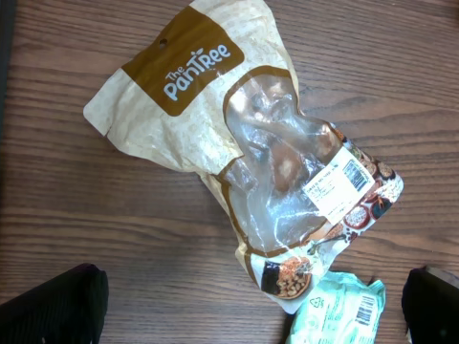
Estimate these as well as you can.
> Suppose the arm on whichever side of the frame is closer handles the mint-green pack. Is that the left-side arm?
no
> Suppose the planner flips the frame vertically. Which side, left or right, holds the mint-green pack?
right
